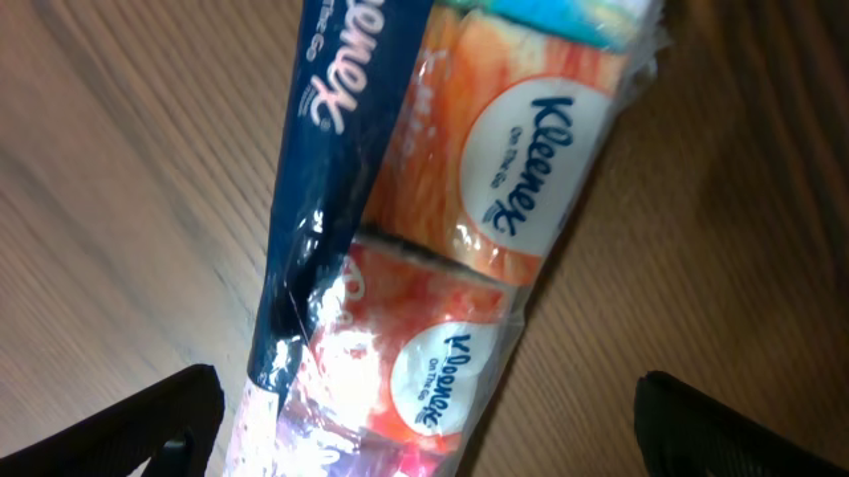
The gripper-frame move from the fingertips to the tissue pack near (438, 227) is zero centimetres to the right, three centimetres up and two centimetres forward.
